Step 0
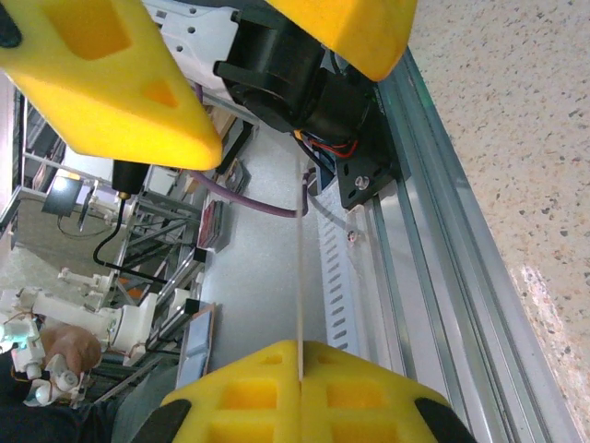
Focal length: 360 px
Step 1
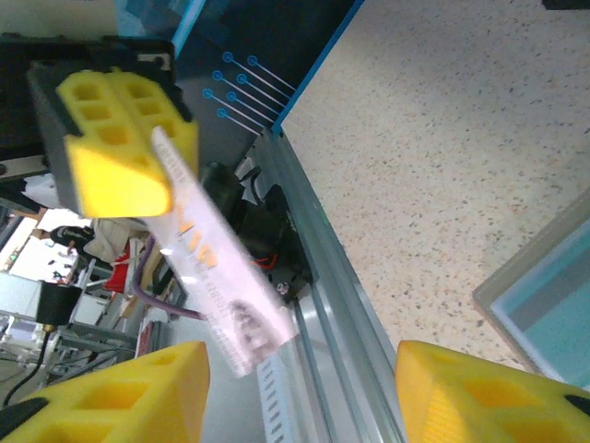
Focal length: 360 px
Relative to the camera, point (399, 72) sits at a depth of 401 mm.
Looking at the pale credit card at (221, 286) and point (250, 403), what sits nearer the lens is the pale credit card at (221, 286).
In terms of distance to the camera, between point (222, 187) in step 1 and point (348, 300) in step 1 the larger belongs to point (222, 187) in step 1.
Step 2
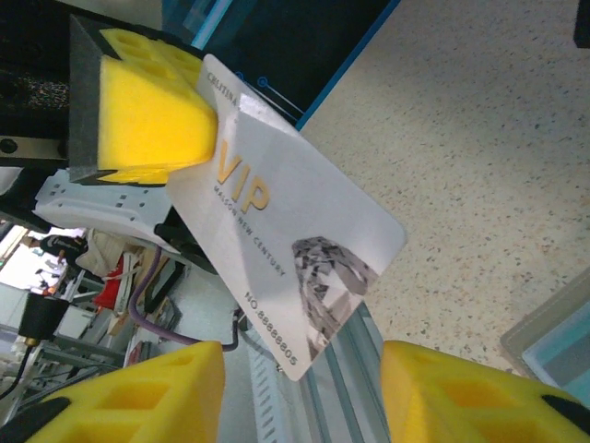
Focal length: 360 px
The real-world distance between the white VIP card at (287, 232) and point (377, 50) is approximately 527 mm.
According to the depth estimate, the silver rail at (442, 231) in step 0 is 255 mm from the camera.
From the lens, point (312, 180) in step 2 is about 84 mm away.
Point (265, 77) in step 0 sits 296 mm from the camera.
